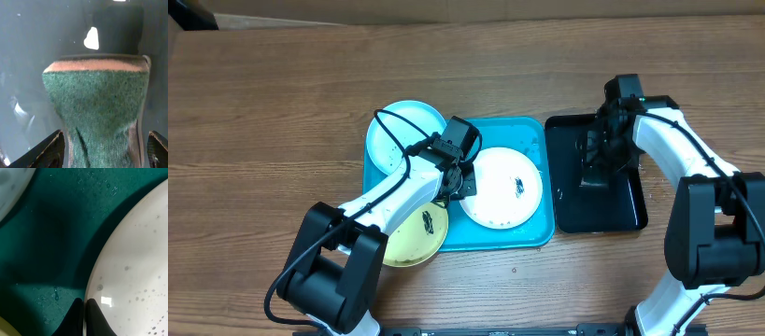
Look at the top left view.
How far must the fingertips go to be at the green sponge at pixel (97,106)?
The gap between the jaw tips and the green sponge at pixel (97,106) is about 27 millimetres.
